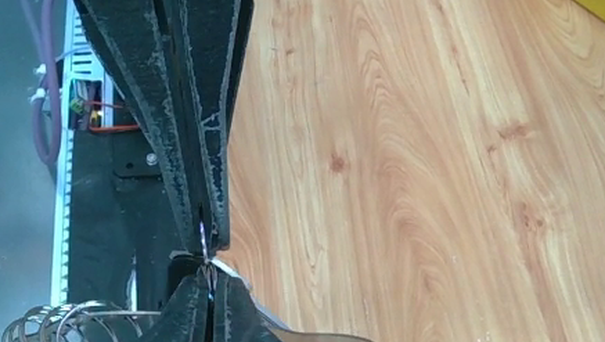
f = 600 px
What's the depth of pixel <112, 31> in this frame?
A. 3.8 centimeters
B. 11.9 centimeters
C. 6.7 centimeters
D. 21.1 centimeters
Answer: B. 11.9 centimeters
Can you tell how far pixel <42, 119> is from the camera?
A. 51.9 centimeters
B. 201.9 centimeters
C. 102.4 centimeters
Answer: A. 51.9 centimeters
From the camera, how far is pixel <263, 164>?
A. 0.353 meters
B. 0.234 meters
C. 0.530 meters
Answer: C. 0.530 meters
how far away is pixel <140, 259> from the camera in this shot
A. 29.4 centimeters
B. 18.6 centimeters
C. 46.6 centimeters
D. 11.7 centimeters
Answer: C. 46.6 centimeters
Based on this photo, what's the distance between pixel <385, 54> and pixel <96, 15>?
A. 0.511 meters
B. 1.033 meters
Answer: A. 0.511 meters
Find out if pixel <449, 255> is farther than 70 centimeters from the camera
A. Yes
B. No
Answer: B. No
